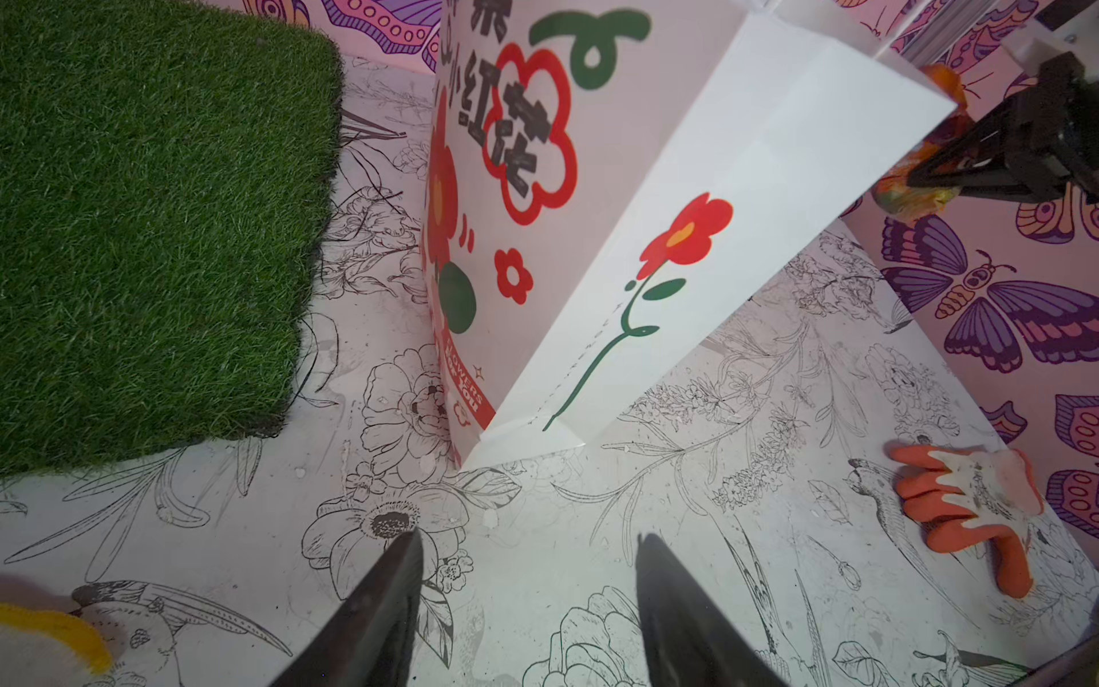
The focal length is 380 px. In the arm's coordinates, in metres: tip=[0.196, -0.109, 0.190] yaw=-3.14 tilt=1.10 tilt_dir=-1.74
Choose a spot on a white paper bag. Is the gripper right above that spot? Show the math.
White paper bag: at (654, 139)
Spot straight below the gripper: (435, 592)
Gap right in the image: about 0.010 m
Gap up in the image: about 0.078 m
Image right, in the arm's axes = (cos(yaw), sin(yaw)) = (cos(-3.14), sin(-3.14)) = (-1.000, -0.002)
Image up, in the arm's axes = (-sin(yaw), cos(yaw)) = (0.002, -1.000)
Move = gap right * image right + gap up * image up = 0.010 * (-1.000, -0.002) + 0.078 * (0.002, -1.000) = (-0.010, -0.078) m
New position = tip + move = (0.196, -0.109) + (-0.010, -0.078) = (0.186, -0.187) m
Length of the move = sqrt((-0.010)^2 + (-0.078)^2) = 0.079 m
Lined up (within 0.02 m)? 0.079 >= 0.02, so no
